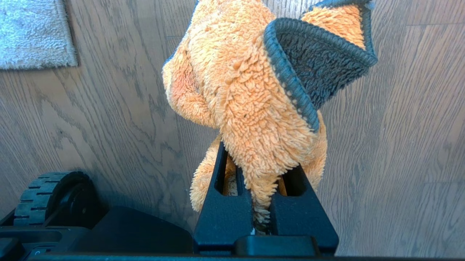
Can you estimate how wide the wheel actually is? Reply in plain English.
The width across the wheel works out to 6.2 centimetres.
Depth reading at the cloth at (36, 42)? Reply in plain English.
From the viewpoint of this photo, the cloth at (36, 42) is 35.9 centimetres away.
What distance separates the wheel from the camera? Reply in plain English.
The wheel sits 38.8 centimetres from the camera.
